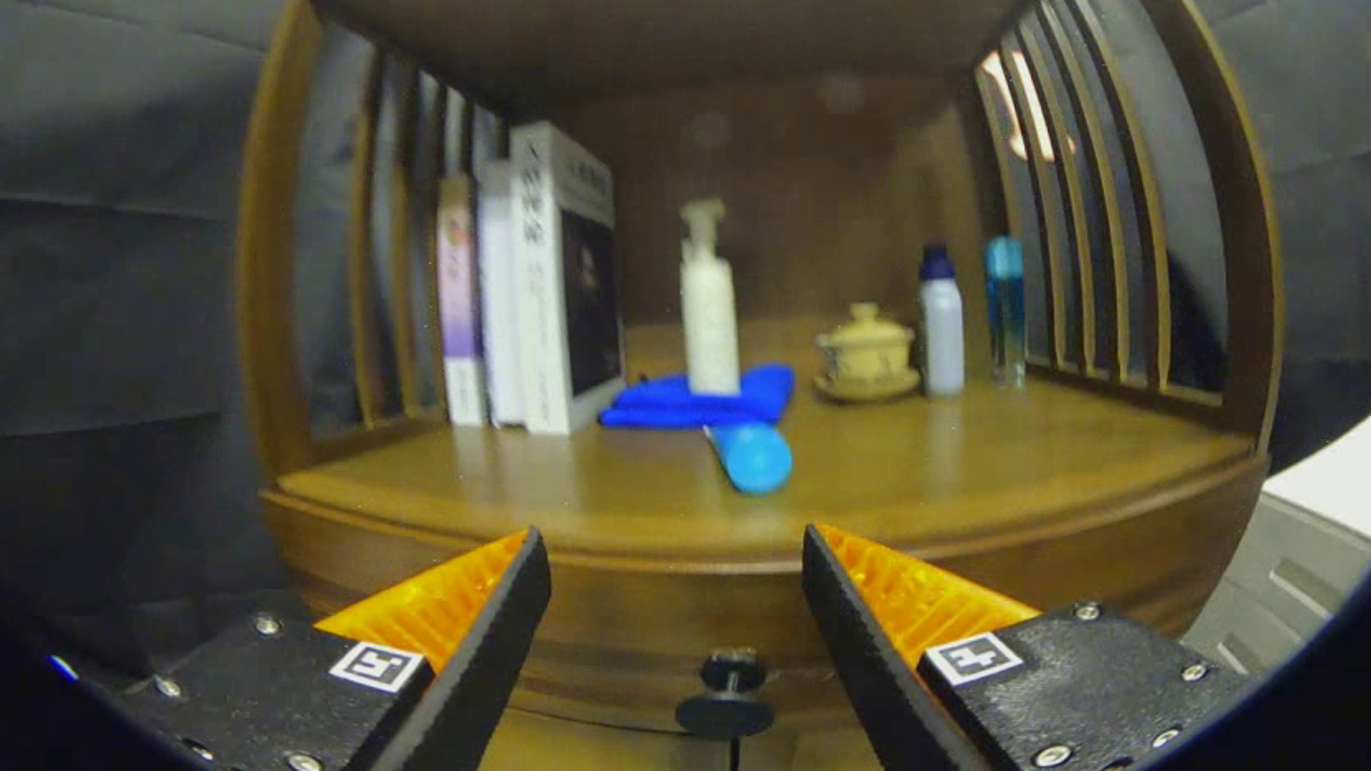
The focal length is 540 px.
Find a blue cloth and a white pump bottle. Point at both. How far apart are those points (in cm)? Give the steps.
Blue cloth: at (657, 406), depth ≈ 40.0 cm
White pump bottle: at (708, 274), depth ≈ 43.2 cm
Difference across the image ≈ 12.3 cm
Depth difference = 43.2 - 40.0 = 3.2 cm
Total distance = √(difference across the image² + depth difference²) = √(12.3² + 3.2²) = 12.7 cm
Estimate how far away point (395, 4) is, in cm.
29.7
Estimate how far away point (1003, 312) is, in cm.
40.2
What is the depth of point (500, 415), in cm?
40.8
